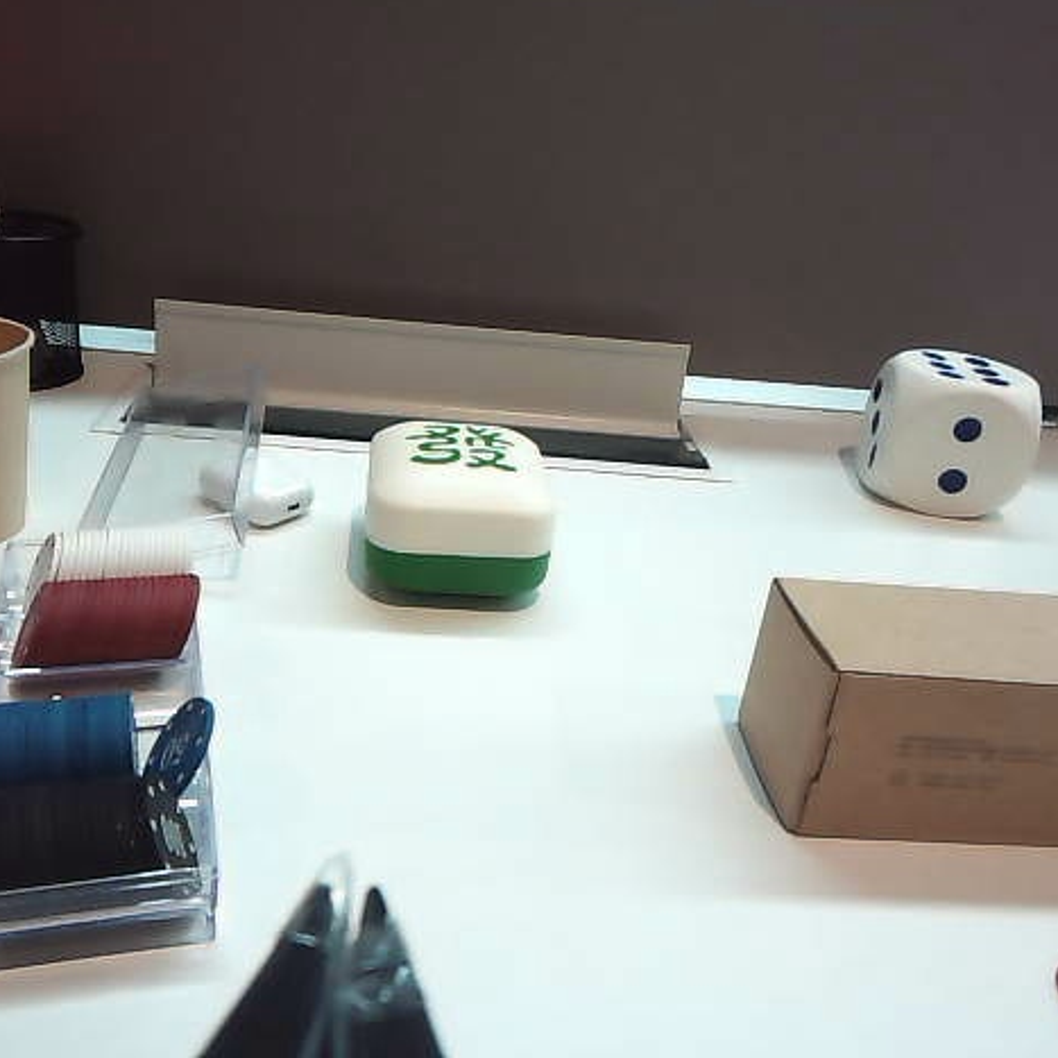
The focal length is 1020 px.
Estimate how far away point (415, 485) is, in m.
0.456
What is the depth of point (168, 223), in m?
0.707
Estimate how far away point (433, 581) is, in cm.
46.5
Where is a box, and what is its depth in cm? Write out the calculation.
Pixel: (954, 717)
Edges: (940, 838), (952, 589)
Size in pixels = √((952 − 940)² + (838 − 589)²) = 249 px
Physical size ≈ 9.0 cm
Distance = focal length × physical size / size in pixels = 1020 × 9.0 / 249 = 36.9 cm
